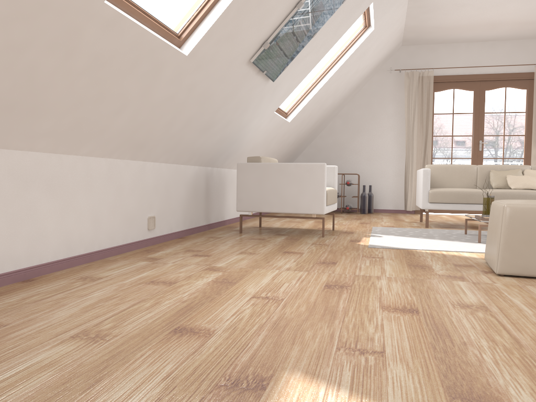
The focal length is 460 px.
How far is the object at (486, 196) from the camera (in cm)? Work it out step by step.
Opposite edges: (483, 185), (488, 216)
Physical size ~ 27.6 cm
Apparent size = sqrt((488 - 483)**2 + (216 - 185)**2) = 31 px
Depth = focal length * physical size / apparent size = 460 * 27.6 / 31 = 409.5 cm
